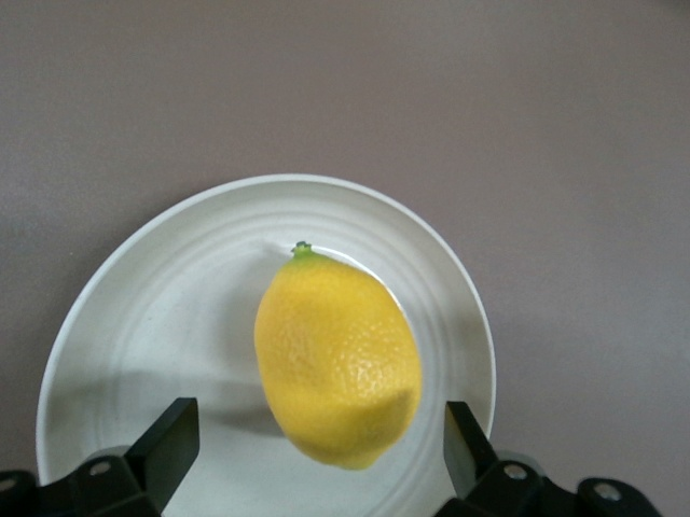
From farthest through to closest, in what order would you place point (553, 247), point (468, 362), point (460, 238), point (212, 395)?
point (553, 247), point (460, 238), point (468, 362), point (212, 395)

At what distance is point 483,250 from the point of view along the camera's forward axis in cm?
24.0

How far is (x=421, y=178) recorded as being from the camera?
8.91 inches

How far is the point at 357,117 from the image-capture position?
0.701 ft

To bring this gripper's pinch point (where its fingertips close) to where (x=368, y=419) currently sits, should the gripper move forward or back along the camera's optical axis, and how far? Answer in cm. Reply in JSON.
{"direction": "back", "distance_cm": 2.4}

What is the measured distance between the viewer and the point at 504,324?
245 mm

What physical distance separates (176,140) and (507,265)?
189mm

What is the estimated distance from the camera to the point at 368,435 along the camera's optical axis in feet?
0.46

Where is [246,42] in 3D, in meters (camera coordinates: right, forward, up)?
(-0.048, 0.195, 0.104)

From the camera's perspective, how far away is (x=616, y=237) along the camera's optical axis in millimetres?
279

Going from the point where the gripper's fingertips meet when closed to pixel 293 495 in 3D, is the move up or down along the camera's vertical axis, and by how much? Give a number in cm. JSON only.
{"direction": "down", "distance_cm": 4.6}

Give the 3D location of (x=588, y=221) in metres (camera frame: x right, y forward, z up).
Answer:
(0.156, 0.270, 0.027)

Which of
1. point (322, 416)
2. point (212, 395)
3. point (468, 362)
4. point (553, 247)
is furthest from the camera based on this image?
point (553, 247)

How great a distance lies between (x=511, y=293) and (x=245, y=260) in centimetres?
15.6

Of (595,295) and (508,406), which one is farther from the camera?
(595,295)

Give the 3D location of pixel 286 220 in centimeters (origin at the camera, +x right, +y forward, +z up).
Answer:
(-2.8, 18.7, 1.9)

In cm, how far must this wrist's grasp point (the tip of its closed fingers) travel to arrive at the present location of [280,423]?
1.8

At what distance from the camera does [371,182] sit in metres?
0.22

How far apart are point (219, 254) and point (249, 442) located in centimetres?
8.5

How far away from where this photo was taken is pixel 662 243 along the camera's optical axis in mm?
295

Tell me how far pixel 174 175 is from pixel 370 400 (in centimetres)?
12.7

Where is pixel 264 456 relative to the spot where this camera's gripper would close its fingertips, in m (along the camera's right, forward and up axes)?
(-0.028, 0.024, -0.025)

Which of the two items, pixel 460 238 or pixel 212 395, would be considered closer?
pixel 212 395

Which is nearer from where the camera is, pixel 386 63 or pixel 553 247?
pixel 386 63

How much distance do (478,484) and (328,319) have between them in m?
0.07

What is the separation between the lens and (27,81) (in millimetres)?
165

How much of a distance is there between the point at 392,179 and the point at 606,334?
0.596 feet
